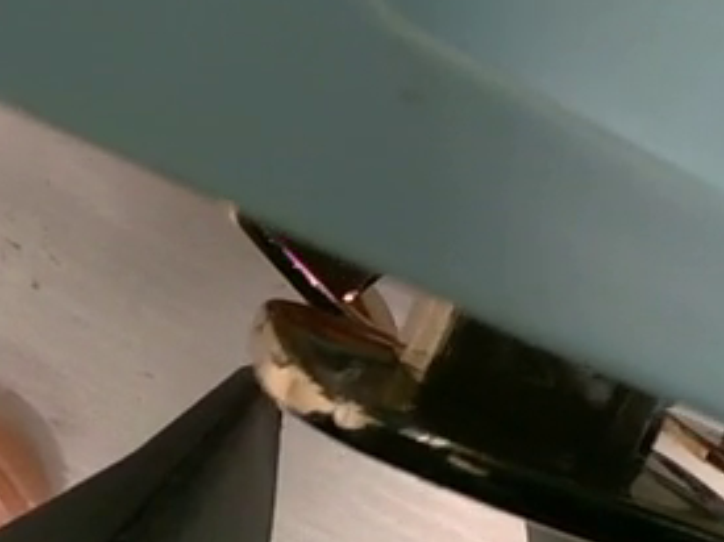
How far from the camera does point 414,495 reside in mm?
198

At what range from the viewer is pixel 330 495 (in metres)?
0.195

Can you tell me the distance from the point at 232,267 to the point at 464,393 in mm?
115

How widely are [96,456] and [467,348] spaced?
5.08 inches

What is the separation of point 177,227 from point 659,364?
128mm

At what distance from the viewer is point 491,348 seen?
2.83 inches

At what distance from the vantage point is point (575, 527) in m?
0.077

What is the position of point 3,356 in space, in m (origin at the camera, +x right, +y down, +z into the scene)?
(-0.060, 0.014, 0.180)

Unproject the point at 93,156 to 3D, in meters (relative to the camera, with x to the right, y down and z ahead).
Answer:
(-0.045, -0.019, 0.177)

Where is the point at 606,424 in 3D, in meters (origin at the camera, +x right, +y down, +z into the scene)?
(0.018, 0.011, 0.076)

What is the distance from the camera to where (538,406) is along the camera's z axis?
7.4 centimetres

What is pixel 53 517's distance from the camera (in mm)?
94

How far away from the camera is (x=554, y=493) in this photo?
74 mm

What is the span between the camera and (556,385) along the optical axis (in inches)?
2.91

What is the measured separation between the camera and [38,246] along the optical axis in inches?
7.00
